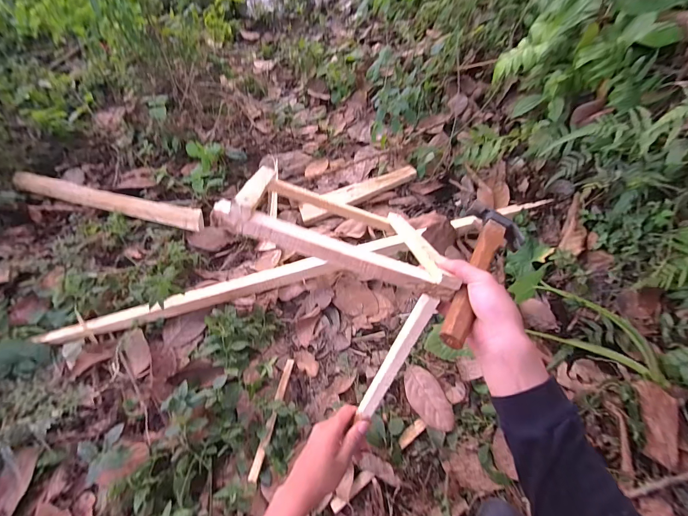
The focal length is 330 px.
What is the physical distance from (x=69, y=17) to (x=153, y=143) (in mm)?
371

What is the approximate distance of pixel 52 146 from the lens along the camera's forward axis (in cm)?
102.8

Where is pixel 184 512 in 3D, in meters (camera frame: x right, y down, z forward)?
(-0.266, 0.425, 0.543)

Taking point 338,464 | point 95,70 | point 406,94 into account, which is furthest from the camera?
point 95,70

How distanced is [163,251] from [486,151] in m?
0.827

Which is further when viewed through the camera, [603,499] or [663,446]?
[663,446]

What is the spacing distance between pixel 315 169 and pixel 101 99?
0.890 m

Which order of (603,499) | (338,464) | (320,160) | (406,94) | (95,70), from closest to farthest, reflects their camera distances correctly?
1. (603,499)
2. (338,464)
3. (406,94)
4. (320,160)
5. (95,70)

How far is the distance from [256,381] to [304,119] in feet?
2.888

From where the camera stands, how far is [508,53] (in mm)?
775

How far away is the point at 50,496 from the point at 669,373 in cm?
107.3

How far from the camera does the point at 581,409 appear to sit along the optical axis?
551mm

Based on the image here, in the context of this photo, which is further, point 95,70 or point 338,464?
point 95,70

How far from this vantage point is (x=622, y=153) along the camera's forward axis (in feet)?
2.035

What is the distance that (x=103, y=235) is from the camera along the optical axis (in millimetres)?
873

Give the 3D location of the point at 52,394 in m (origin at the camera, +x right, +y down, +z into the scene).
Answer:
(-0.566, 0.264, 0.630)

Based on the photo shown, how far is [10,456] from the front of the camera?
1.941 feet

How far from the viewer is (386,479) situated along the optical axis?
1.856 feet

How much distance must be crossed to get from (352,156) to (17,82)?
123.9 cm

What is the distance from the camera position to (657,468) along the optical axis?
1.606 ft

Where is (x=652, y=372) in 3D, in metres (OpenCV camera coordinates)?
(0.503, 0.187, 0.531)

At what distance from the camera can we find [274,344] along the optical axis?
0.747 metres
